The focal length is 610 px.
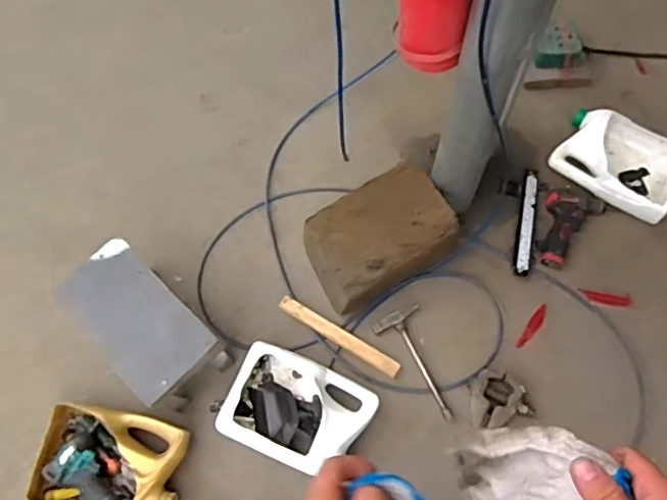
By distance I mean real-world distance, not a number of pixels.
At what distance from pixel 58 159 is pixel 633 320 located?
1.45m

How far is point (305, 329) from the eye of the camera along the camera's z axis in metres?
1.45

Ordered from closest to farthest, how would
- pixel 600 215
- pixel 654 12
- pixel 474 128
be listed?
pixel 474 128 < pixel 600 215 < pixel 654 12

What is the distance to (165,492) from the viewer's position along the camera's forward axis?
1.25m

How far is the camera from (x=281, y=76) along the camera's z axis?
1.63 metres

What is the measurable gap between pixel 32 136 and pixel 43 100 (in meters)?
0.11

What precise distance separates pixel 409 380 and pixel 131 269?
25.34 inches

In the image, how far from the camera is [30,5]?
173.4cm

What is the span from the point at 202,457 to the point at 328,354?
348 mm

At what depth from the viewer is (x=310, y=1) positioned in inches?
64.74

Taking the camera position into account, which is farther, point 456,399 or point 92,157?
point 92,157

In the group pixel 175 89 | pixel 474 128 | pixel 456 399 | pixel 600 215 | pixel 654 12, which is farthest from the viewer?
pixel 654 12

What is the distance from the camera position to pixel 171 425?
1291 mm

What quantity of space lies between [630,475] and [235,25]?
154.9 centimetres

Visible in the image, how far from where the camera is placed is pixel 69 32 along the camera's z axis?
1.67 metres

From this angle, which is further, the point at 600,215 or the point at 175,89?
the point at 175,89

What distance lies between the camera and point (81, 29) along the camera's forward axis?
1670mm

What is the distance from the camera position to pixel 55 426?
1280 mm

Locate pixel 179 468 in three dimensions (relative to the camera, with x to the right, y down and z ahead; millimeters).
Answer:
(-325, 462, 1288)

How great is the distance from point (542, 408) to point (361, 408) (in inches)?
15.89

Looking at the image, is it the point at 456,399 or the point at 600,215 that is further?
the point at 600,215

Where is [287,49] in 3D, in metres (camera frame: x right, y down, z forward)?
(-0.124, -0.542, 1.648)

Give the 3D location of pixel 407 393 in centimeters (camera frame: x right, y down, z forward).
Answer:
(16.3, 31.8, 135.4)
